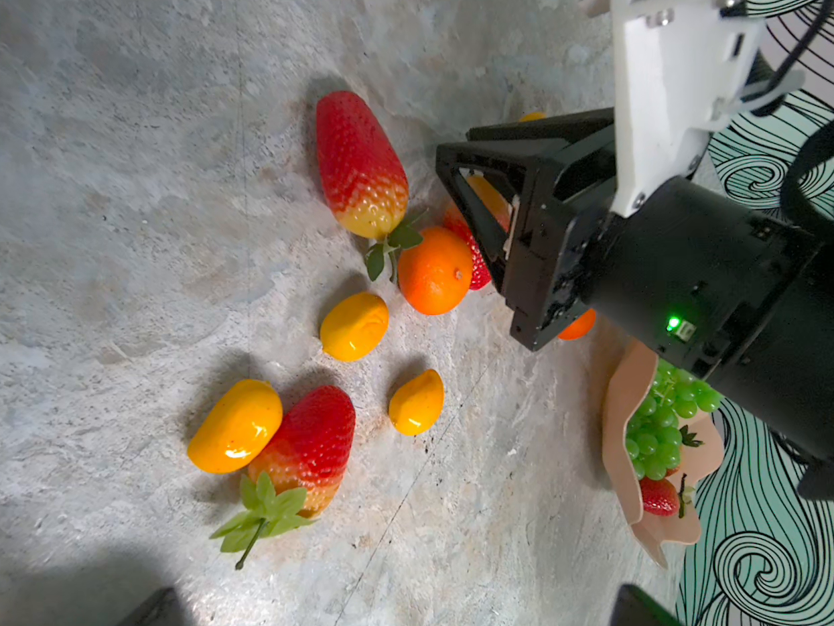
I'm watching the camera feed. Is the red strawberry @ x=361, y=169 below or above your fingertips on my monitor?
above
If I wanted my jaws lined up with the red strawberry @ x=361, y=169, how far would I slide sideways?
left 1.6 cm
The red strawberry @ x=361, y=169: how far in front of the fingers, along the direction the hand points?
14.1 cm
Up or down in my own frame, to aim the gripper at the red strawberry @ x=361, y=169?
up
